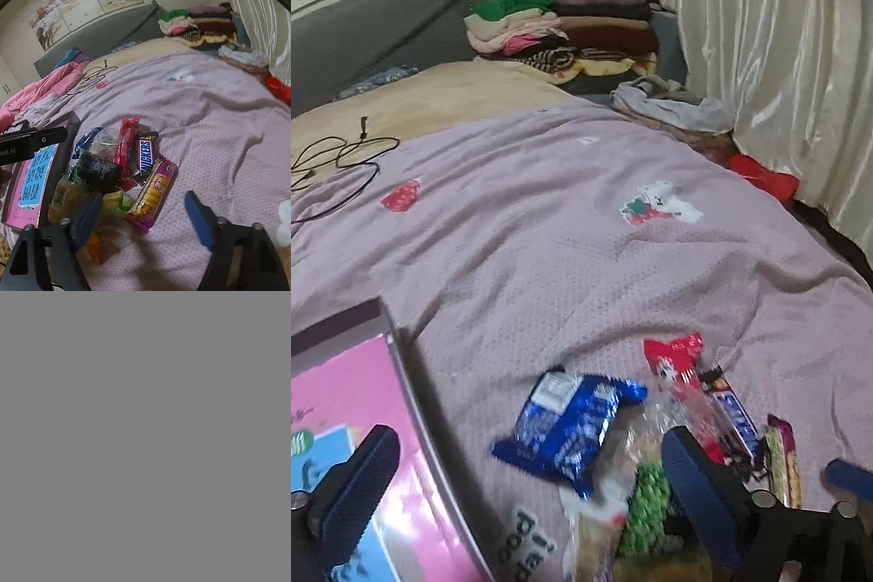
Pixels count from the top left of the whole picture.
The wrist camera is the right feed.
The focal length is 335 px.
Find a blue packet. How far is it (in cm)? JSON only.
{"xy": [574, 436], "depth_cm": 16.0}
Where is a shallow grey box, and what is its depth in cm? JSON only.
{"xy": [364, 379], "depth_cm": 21.0}
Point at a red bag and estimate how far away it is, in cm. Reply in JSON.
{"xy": [763, 176], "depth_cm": 95.1}
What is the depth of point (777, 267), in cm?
23.5
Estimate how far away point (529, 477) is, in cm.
17.5
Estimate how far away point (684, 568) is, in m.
0.108
